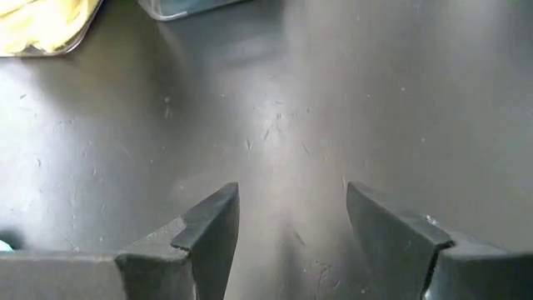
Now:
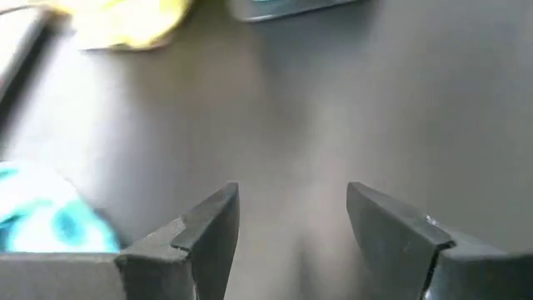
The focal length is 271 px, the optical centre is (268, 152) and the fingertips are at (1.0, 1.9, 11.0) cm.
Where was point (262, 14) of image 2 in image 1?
[177, 11]
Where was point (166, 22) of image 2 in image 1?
[75, 25]
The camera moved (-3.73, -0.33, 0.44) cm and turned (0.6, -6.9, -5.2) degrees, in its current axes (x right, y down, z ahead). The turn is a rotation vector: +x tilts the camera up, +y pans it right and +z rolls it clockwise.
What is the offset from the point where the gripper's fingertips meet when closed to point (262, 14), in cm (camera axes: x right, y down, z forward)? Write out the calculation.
Same point in image 1: (177, 11)
Lens distortion: small
Without the rotation = (177, 11) rotated by (-0.6, 6.9, 5.2) degrees = (225, 13)
Parallax in x = 225 - 262 = -37 px
Pixels from centre = 225 - 268 = -43 px
Depth = (focal length * move right - pixels from centre * move ahead) / parallax = (271 * (-3.73) - (-43) * 0.44) / (-37) = (-1010.83 - (-18.92)) / (-37) = -991.91 / (-37) = 26.8 cm
Right of the camera ≈ -0.6 cm
Down from the camera ≈ -13.8 cm
Offset = (right, down, depth) - fingertips = (-0.6, -13.8, 26.8) - (1.0, 1.9, 11.0) = (-1.6, -15.7, 15.8) cm
Between the fingers? no
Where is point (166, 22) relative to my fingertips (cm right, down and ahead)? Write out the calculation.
Same point in image 1: (75, 25)
Lens distortion: small
Without the rotation = (75, 25) rotated by (-0.6, 6.9, 5.2) degrees = (132, 23)
Parallax in x = 132 - 166 = -34 px
Pixels from centre = 132 - 268 = -136 px
Depth = (focal length * move right - pixels from centre * move ahead) / parallax = (271 * (-3.73) - (-136) * 0.44) / (-34) = (-1010.83 - (-59.84)) / (-34) = -950.99 / (-34) = 28.0 cm
Right of the camera ≈ -10.6 cm
Down from the camera ≈ -13.6 cm
Offset = (right, down, depth) - fingertips = (-10.6, -13.6, 28.0) - (1.0, 1.9, 11.0) = (-11.6, -15.5, 17.0) cm
Between the fingers? no
